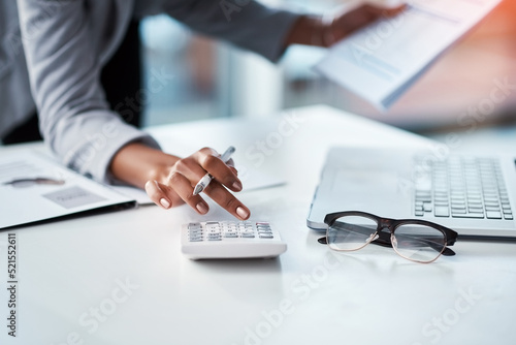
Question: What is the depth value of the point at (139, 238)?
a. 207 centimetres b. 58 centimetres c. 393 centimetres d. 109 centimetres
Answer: d.

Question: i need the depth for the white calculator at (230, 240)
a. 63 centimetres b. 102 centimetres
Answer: b.

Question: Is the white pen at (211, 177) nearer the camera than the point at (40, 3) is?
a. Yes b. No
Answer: a.

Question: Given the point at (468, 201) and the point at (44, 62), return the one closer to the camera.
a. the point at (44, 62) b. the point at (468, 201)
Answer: b.

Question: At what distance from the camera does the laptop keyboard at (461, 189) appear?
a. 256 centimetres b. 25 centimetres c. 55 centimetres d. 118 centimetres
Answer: d.

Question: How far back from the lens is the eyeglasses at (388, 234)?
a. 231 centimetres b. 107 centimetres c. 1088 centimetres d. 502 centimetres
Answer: b.

